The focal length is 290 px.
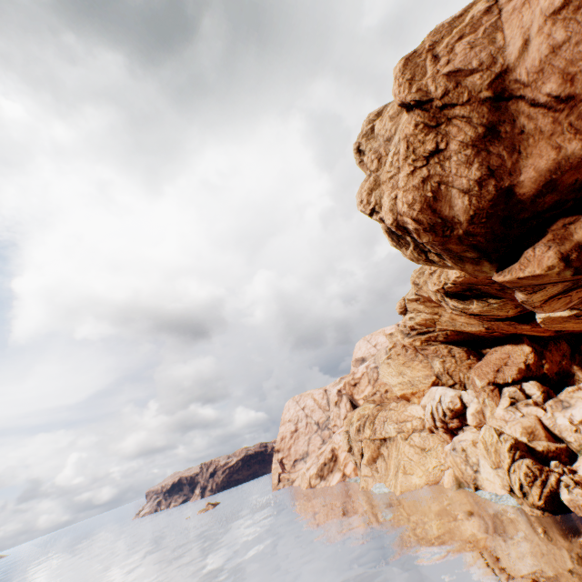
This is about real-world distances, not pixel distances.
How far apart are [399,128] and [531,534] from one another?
37923 mm

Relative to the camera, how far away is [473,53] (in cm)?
1388

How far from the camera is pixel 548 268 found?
1403 centimetres

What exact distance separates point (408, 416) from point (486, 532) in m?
33.6

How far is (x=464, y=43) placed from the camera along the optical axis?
47.3 ft

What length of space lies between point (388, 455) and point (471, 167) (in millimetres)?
63127

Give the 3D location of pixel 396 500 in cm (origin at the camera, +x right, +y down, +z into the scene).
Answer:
(1751, 3464, 4809)

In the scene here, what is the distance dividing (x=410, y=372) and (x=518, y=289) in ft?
172

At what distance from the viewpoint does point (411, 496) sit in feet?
157

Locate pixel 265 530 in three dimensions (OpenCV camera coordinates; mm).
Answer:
(-5099, 47142, 57250)

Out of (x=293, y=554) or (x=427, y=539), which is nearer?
(x=427, y=539)

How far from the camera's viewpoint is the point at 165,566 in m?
57.4

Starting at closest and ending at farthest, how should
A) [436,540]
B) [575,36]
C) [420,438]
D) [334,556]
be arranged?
[575,36]
[436,540]
[334,556]
[420,438]

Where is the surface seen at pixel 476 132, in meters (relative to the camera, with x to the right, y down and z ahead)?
(9.12, -7.82, 14.34)

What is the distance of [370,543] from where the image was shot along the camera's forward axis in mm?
36781

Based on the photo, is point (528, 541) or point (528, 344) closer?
point (528, 541)

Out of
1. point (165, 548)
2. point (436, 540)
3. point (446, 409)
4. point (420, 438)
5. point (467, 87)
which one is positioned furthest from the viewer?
point (165, 548)

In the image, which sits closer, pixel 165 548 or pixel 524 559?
pixel 524 559

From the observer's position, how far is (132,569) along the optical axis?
2496 inches

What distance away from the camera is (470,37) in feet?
47.1

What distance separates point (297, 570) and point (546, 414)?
36966 mm

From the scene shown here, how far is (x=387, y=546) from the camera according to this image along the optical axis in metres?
34.6

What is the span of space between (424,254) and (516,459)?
90.2 feet
